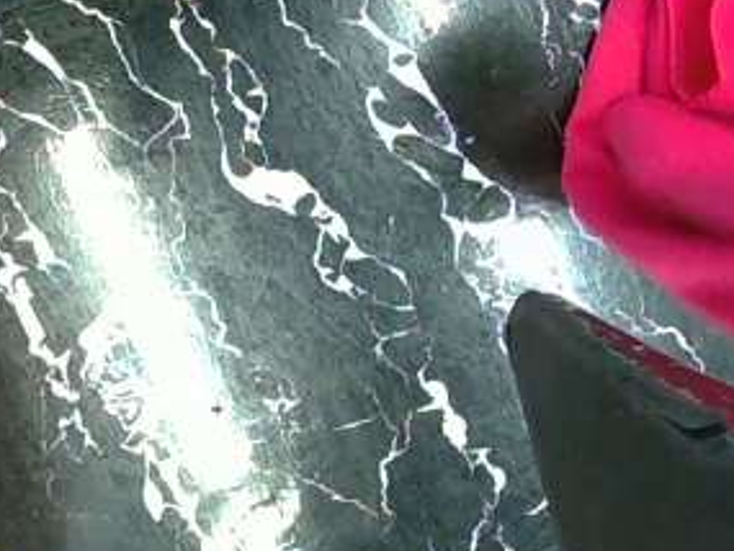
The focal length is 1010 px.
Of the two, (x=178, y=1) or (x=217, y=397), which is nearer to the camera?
(x=178, y=1)

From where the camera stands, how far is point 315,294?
36.9cm

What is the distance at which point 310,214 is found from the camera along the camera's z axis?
0.36 metres

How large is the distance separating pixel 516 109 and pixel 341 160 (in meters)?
0.07

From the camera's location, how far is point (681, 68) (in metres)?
0.34

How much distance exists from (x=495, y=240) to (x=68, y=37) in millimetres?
169

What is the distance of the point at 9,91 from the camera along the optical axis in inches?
13.16

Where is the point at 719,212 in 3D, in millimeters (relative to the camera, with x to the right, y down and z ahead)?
(102, -19, 308)

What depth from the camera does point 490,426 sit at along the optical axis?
15.42 inches

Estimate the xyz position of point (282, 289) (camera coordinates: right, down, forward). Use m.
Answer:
(-0.031, 0.005, 0.367)

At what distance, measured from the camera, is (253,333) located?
1.211 ft

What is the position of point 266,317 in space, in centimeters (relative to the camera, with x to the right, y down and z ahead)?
(-3.7, 1.5, 36.8)

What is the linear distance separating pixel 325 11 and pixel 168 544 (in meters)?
0.21

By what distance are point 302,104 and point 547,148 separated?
0.293 ft

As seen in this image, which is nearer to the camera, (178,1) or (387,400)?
(178,1)

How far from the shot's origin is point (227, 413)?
0.38m

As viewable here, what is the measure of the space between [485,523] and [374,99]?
6.64 inches

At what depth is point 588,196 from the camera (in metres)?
0.35

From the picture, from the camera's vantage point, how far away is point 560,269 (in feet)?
1.25

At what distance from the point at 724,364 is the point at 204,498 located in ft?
0.66
